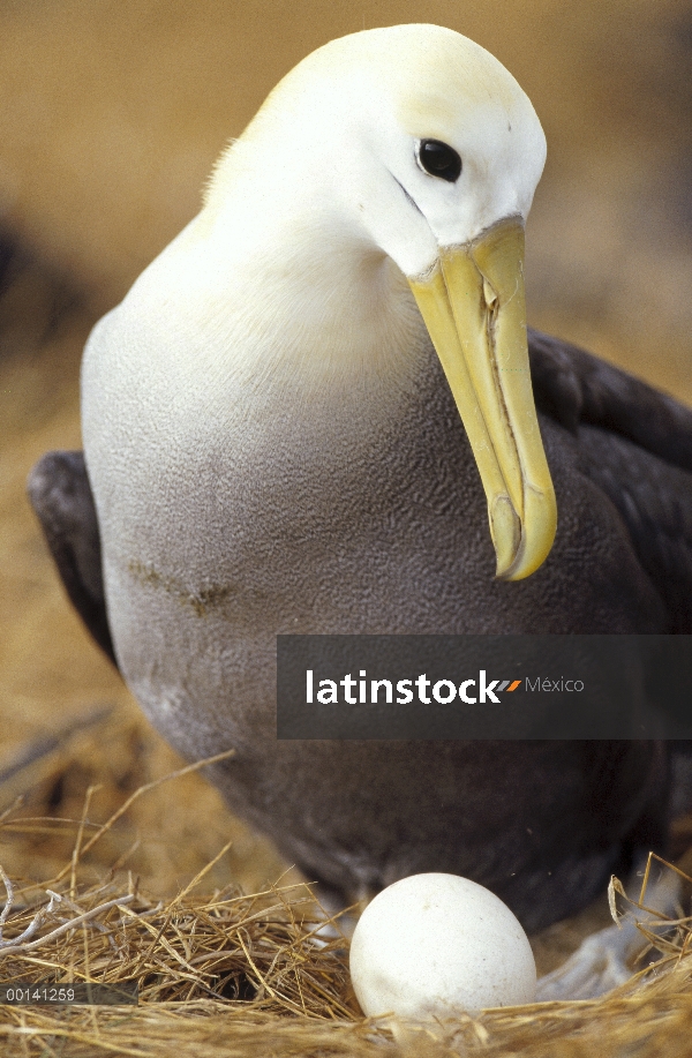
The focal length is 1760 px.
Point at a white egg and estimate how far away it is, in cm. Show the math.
Position in the image: (438, 951)
Edges: (351, 948), (531, 953)
Span in the image = √((531 − 351)² + (953 − 948)²) = 180 px
True span ≈ 7.3 cm
Distance = focal length × true span / span in the image = 1760 × 7.3 / 180 = 71.4 cm
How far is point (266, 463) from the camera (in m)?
0.80
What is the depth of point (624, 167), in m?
0.94
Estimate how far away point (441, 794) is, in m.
0.86
